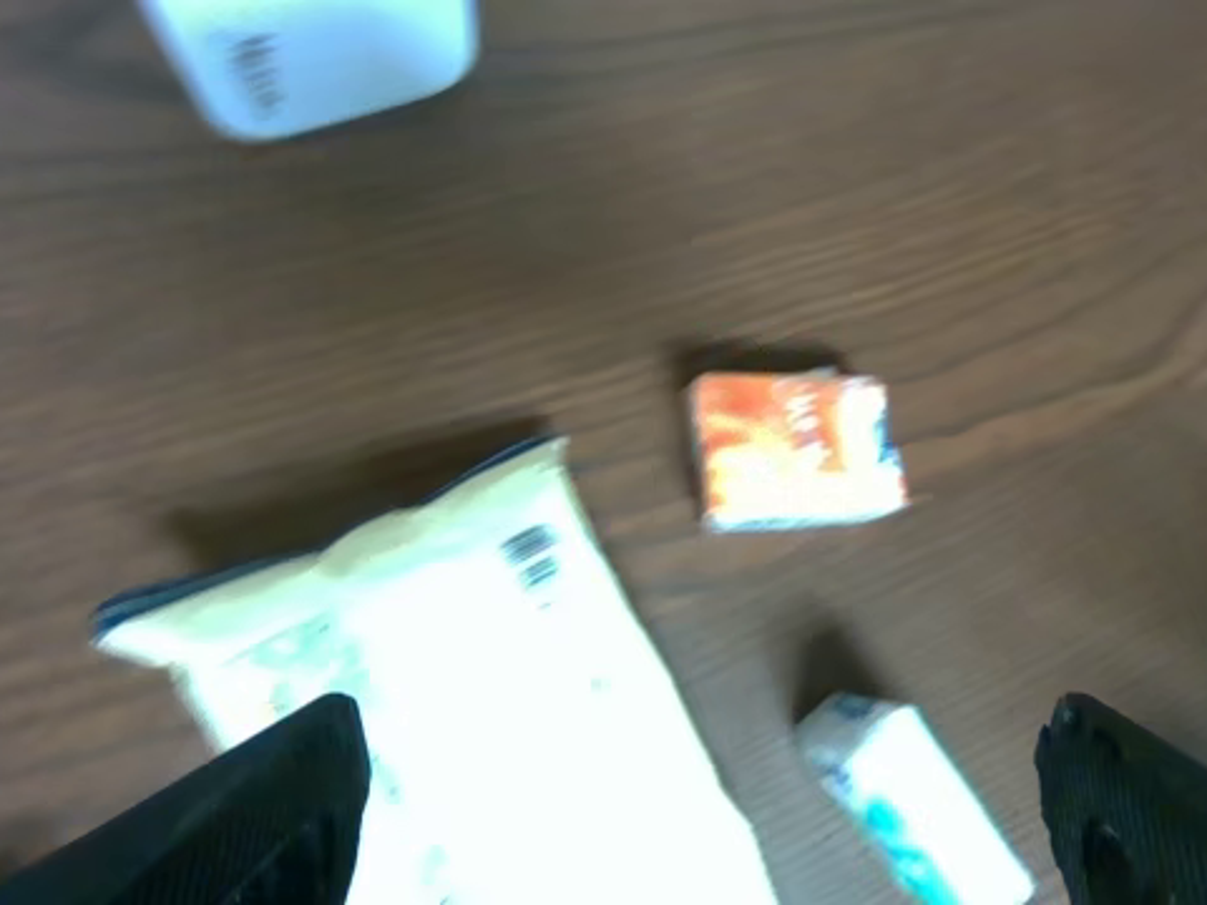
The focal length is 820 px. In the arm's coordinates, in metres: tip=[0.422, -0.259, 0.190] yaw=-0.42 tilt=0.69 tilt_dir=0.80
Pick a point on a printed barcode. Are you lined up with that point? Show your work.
Printed barcode: pixel (526, 549)
Where the gripper would land if it went straight down: (554, 658)
Offset right in the picture ≈ -0.010 m
Offset up in the picture ≈ 0.032 m
Picture right, in the arm's axes = (cos(yaw), sin(yaw)) = (cos(-0.42), sin(-0.42)) = (0.913, -0.408)
Picture up, in the arm's axes = (-sin(yaw), cos(yaw)) = (0.408, 0.913)
Move = offset right × picture right + offset up × picture up = -0.010 × (0.913, -0.408) + 0.032 × (0.408, 0.913) = (0.004, 0.033) m
Goal = tip + move = (0.422, -0.259) + (0.004, 0.033) = (0.426, -0.226) m
Distance to move = √(0.004² + 0.033²) = 0.033 m
Lined up (within 0.02 m)? 0.033 ≥ 0.02, so no
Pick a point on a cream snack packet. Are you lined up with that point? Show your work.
Cream snack packet: pixel (453, 617)
Where the gripper would land if it went straight down: (554, 658)
Offset right in the picture ≈ -0.029 m
Offset up in the picture ≈ 0.012 m
Picture right, in the arm's axes = (cos(yaw), sin(yaw)) = (cos(-0.42), sin(-0.42)) = (0.913, -0.408)
Picture up, in the arm's axes = (-sin(yaw), cos(yaw)) = (0.408, 0.913)
Move = offset right × picture right + offset up × picture up = -0.029 × (0.913, -0.408) + 0.012 × (0.408, 0.913) = (-0.022, 0.023) m
Goal = tip + move = (0.422, -0.259) + (-0.022, 0.023) = (0.400, -0.236) m
Distance to move = √((-0.022)² + 0.023²) = 0.032 m
Lined up (within 0.02 m)? 0.032 ≥ 0.02, so no
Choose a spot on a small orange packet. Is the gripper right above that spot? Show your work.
Small orange packet: pixel (800, 463)
Where the gripper would land if it went straight down: (554, 658)
Offset right in the picture ≈ 0.081 m
Offset up in the picture ≈ 0.064 m
Picture right, in the arm's axes = (cos(yaw), sin(yaw)) = (cos(-0.42), sin(-0.42)) = (0.913, -0.408)
Picture up, in the arm's axes = (-sin(yaw), cos(yaw)) = (0.408, 0.913)
Move = offset right × picture right + offset up × picture up = 0.081 × (0.913, -0.408) + 0.064 × (0.408, 0.913) = (0.100, 0.025) m
Goal = tip + move = (0.422, -0.259) + (0.100, 0.025) = (0.522, -0.234) m
Distance to move = √(0.100² + 0.025²) = 0.103 m
Lined up (within 0.02 m)? 0.103 ≥ 0.02, so no
